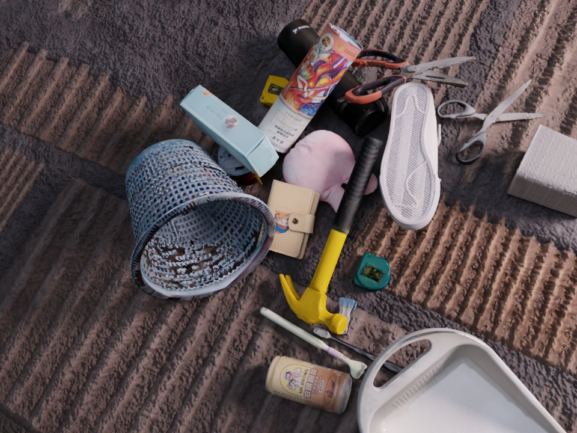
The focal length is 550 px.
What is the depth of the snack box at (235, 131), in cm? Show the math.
Opposite edges: (187, 94), (273, 166)
Physical size across the view: about 18.5 cm
Apparent size = sqrt((273 - 187)^2 + (166 - 94)^2) = 112 px
Distance = focal length * physical size / apparent size = 550 * 18.5 / 112 = 90.8 cm
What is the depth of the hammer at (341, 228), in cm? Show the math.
Opposite edges: (367, 136), (331, 331)
Physical size across the view: about 30.5 cm
Apparent size = sqrt((367 - 331)^2 + (331 - 136)^2) = 198 px
Distance = focal length * physical size / apparent size = 550 * 30.5 / 198 = 84.7 cm
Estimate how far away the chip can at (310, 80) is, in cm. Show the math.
Opposite edges: (346, 32), (269, 141)
Physical size across the view: about 22.0 cm
Apparent size = sqrt((346 - 269)^2 + (141 - 32)^2) = 133 px
Distance = focal length * physical size / apparent size = 550 * 22.0 / 133 = 91.0 cm
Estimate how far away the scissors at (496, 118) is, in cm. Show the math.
Opposite edges: (436, 112), (531, 80)
Physical size across the view: about 16.2 cm
Apparent size = sqrt((531 - 436)^2 + (112 - 80)^2) = 100 px
Distance = focal length * physical size / apparent size = 550 * 16.2 / 100 = 89.1 cm
